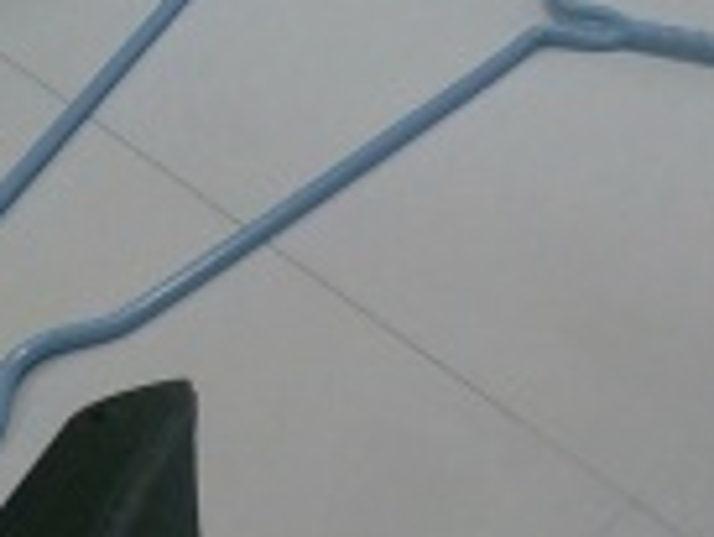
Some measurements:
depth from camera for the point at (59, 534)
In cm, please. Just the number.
7.5

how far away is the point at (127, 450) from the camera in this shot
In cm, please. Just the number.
8.8

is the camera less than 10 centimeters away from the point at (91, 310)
no

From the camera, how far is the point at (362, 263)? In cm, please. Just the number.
23.9

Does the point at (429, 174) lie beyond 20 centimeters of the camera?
yes

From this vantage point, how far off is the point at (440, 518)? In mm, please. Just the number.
194

